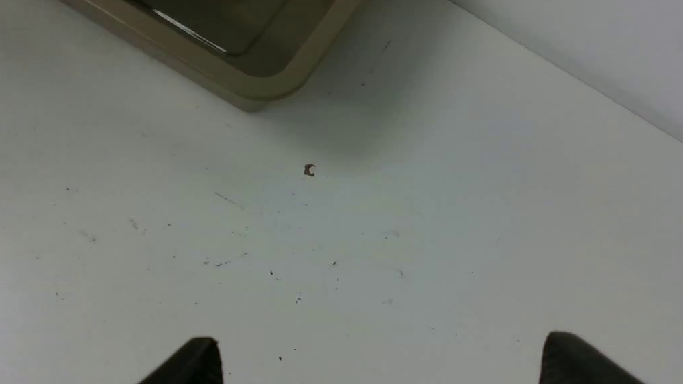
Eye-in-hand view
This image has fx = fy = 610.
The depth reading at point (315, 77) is 18.9 in.
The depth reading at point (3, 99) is 16.7 in.
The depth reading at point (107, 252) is 15.8 in.
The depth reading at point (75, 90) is 17.2 in.
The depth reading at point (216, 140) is 17.5 in.
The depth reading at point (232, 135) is 17.7 in.
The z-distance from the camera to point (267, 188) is 17.3 in.
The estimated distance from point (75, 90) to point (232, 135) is 4.4 in.
